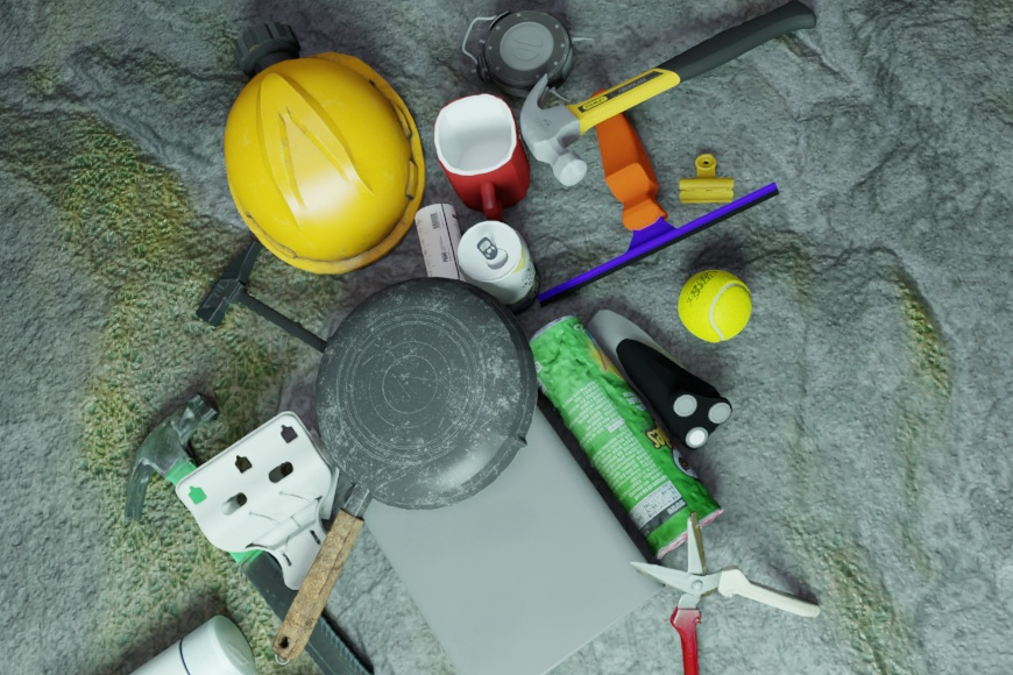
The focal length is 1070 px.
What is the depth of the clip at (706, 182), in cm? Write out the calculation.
Opposite edges: (678, 180), (734, 180)
True size parallel to the image plane ≈ 5.4 cm
Size in the image = 734 − 678 = 56 px
Distance from the camera = focal length × true size / size in the image = 1070 × 5.4 / 56 = 103.2 cm
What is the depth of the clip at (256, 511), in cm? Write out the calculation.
Opposite edges: (212, 457), (297, 589)
True size parallel to the image plane ≈ 14.3 cm
Size in the image = √((297 − 212)² + (589 − 457)²) = 157 px
Distance from the camera = focal length × true size / size in the image = 1070 × 14.3 / 157 = 97.5 cm
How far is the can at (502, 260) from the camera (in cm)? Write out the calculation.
Opposite edges: (458, 242), (537, 294)
True size parallel to the image plane ≈ 8.8 cm
Size in the image = √((537 − 458)² + (294 − 242)²) = 95 px
Distance from the camera = focal length × true size / size in the image = 1070 × 8.8 / 95 = 99.1 cm
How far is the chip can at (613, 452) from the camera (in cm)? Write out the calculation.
Opposite edges: (535, 334), (684, 540)
True size parallel to the image plane ≈ 22.9 cm
Size in the image = √((684 − 535)² + (540 − 334)²) = 254 px
Distance from the camera = focal length × true size / size in the image = 1070 × 22.9 / 254 = 96.5 cm
